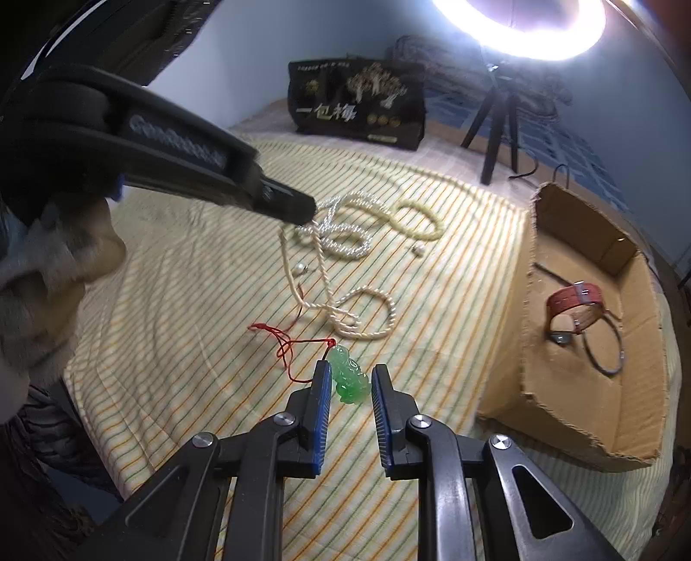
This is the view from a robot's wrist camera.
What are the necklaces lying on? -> A striped cloth
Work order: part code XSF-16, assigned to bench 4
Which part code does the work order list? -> XSF-16
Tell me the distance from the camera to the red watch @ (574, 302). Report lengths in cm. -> 14.1 cm from the camera.
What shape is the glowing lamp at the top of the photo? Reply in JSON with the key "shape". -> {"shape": "ring"}
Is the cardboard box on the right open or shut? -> The cardboard box is open at the top.
